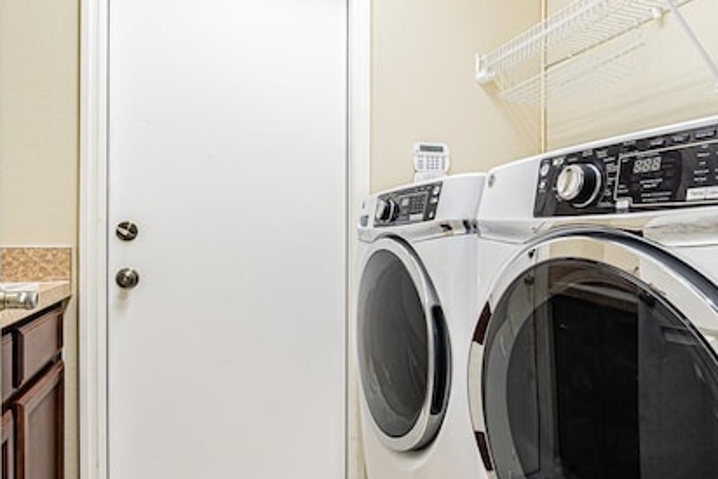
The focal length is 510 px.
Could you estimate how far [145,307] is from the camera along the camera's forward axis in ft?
5.39

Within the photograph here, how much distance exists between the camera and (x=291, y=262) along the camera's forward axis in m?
1.80

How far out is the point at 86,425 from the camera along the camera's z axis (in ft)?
4.99

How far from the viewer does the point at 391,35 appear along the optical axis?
191cm

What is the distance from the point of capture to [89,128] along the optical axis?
156 cm

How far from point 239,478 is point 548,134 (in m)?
1.75

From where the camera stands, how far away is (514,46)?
182cm

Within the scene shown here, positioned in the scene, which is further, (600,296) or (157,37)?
(157,37)

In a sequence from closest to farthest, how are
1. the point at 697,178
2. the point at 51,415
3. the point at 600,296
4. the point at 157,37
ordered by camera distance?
the point at 697,178 < the point at 600,296 < the point at 51,415 < the point at 157,37

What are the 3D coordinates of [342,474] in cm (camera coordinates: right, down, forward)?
(-6, 85, 182)

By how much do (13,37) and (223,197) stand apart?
71 cm

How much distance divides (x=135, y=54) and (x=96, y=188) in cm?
44

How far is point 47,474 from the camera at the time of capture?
4.41 ft

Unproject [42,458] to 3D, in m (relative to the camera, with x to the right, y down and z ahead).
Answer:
(-0.78, 0.54, 1.28)

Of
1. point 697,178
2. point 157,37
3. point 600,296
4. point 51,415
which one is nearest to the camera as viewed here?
point 697,178

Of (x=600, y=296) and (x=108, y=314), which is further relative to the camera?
(x=108, y=314)

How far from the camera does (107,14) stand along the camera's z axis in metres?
1.62

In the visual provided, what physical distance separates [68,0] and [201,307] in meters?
0.97

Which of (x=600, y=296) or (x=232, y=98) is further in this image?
(x=232, y=98)

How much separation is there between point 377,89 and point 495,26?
59cm

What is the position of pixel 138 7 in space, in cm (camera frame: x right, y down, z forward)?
(-68, -72, 169)

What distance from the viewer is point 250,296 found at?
1.75m

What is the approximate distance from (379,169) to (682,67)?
101 cm
